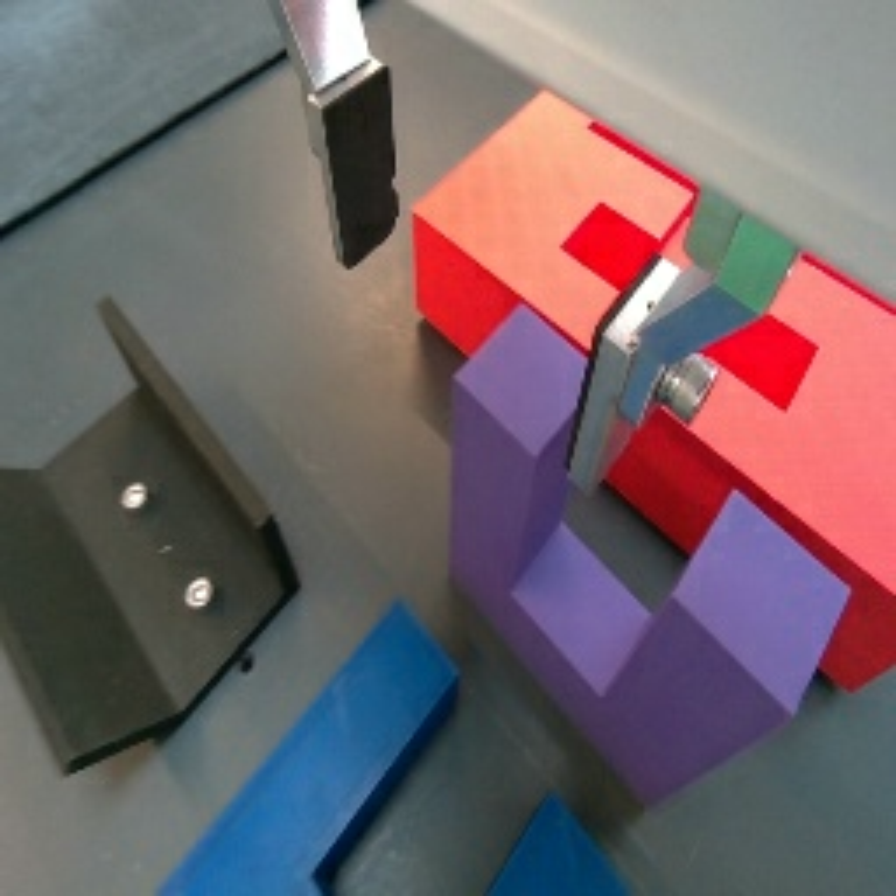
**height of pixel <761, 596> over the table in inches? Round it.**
4in

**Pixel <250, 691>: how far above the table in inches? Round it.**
0in

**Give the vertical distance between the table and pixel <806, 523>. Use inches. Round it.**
2in

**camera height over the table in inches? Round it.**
9in

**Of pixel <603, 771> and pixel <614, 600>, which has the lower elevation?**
pixel <603, 771>

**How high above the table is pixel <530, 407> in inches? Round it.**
4in

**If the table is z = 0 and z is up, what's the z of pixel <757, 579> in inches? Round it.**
4in

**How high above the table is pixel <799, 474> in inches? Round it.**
2in

